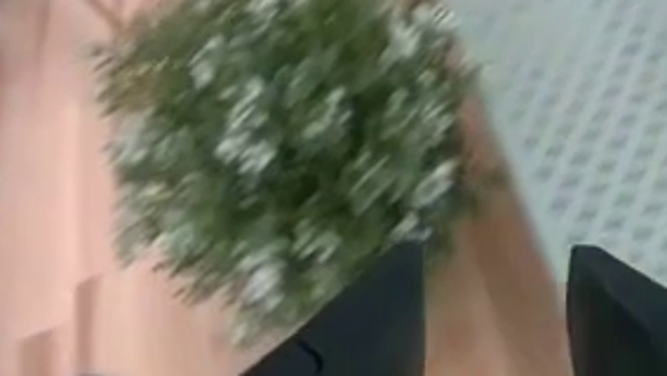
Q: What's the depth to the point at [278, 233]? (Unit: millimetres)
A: Around 308 mm.
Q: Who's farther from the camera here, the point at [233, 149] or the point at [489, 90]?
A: The point at [489, 90].
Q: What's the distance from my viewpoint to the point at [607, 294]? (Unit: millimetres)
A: Around 82 mm.
